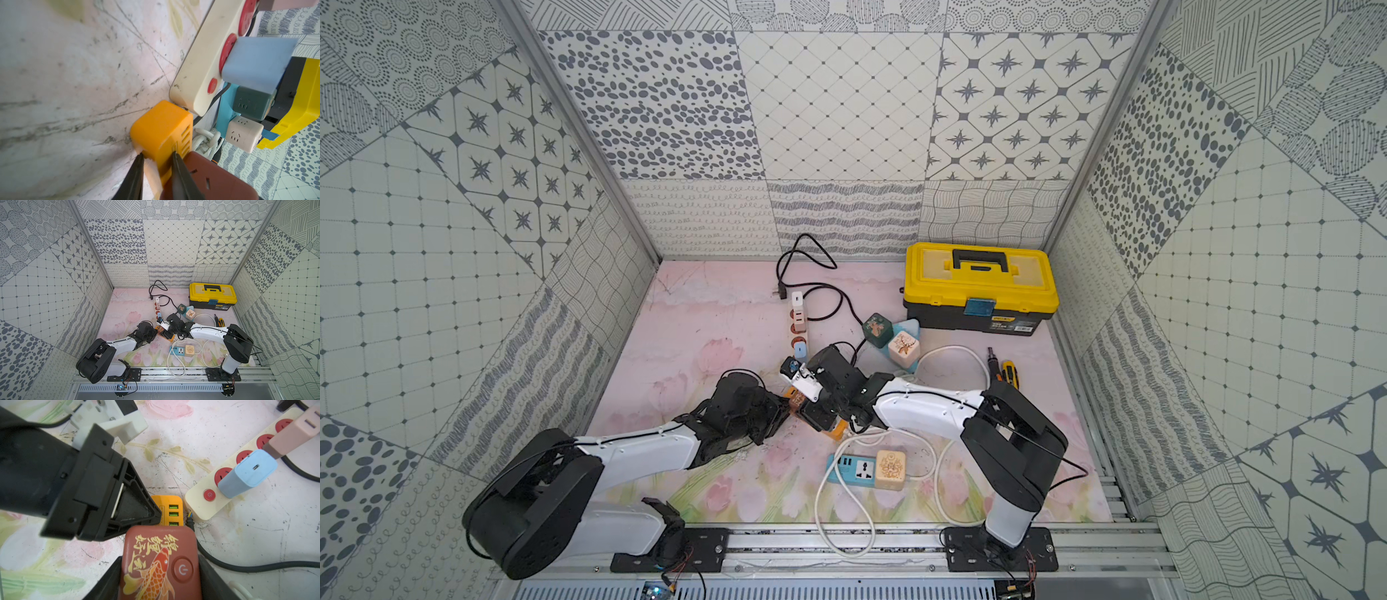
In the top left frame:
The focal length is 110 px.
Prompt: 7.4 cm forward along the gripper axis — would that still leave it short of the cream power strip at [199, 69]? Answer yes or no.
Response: No.

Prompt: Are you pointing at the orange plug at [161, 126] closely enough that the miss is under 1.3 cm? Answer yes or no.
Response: No.

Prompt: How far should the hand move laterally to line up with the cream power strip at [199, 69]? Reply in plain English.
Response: The left-right offset of the cream power strip at [199, 69] with respect to the end effector is 4.0 cm right.

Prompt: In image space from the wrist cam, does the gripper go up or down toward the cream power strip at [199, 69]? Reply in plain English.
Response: From the wrist cam's viewpoint, getting the tool on the cream power strip at [199, 69] means going up.

